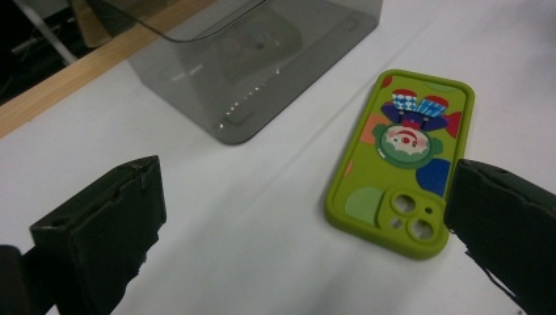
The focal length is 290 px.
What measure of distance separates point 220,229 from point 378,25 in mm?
266

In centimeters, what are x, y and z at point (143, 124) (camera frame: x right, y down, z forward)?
(-12.6, -3.2, 26.5)

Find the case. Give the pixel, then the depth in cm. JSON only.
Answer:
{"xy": [400, 160], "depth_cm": 19.7}

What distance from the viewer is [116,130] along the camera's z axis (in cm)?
26.4

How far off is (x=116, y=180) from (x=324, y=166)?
16.4cm

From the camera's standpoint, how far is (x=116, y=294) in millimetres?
64

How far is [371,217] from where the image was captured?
177 mm

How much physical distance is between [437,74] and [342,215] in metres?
0.17

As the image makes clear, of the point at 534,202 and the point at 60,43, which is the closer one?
the point at 534,202

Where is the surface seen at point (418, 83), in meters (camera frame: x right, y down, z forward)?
(0.118, -0.062, 0.237)

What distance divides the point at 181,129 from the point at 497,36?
0.32 meters

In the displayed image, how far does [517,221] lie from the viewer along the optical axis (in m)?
0.07

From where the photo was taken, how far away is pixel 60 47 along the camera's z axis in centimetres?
130.8

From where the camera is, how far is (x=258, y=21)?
17.6cm

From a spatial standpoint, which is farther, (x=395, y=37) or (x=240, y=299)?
(x=395, y=37)

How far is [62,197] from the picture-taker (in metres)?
0.23

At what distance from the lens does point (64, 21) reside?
4.295ft

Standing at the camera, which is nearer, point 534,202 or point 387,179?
point 534,202
